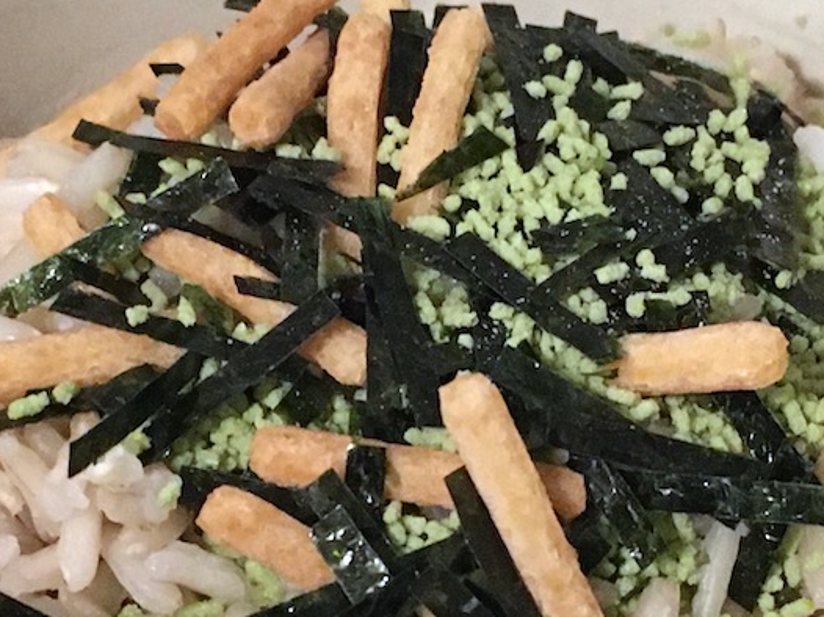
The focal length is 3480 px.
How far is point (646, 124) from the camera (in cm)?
29.5
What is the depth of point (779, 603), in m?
0.273
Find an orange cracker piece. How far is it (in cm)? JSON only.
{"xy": [400, 469], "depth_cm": 26.7}
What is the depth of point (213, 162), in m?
0.290
